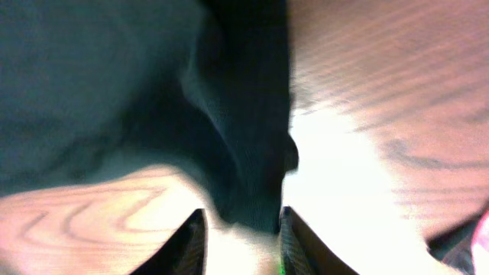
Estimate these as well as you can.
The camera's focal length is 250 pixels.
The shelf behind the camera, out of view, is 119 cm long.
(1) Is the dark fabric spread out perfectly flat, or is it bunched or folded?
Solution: Bunched or folded
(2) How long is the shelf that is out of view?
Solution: 119 cm
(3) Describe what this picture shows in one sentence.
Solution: A blurry close-up shows a dark piece of fabric lying on a brown wood-grain surface, with black gripper fingers at the bottom edge and a bit of something pink and black at the lower right.
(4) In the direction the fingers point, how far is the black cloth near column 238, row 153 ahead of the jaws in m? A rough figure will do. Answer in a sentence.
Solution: Moving straight along its axis, the tool tip reaches the level of the black cloth near column 238, row 153 after 0.10 metres.
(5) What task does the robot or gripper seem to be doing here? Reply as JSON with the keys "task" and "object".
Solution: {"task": "handling or folding a cloth", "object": "dark cloth"}
